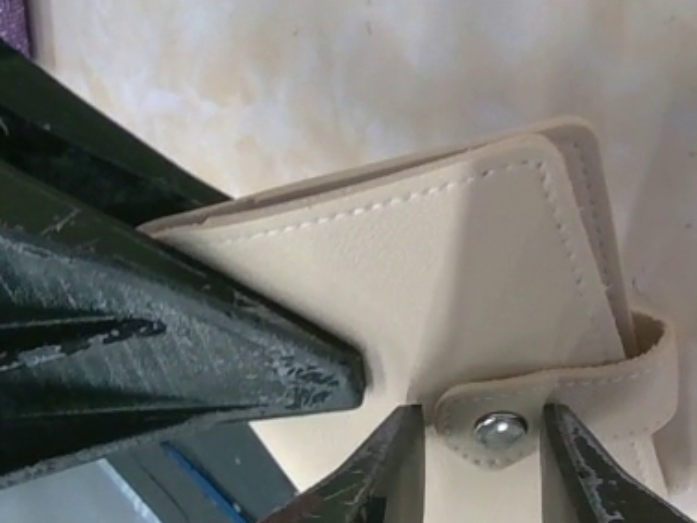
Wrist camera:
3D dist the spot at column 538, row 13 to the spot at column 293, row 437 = 10cm
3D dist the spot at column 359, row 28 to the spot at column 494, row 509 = 13cm
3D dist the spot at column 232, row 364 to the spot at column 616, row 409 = 7cm
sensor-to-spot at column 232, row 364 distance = 14cm
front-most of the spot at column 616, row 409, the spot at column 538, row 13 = The spot at column 616, row 409
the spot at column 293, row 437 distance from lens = 16cm
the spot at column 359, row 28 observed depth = 21cm
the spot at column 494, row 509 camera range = 15cm
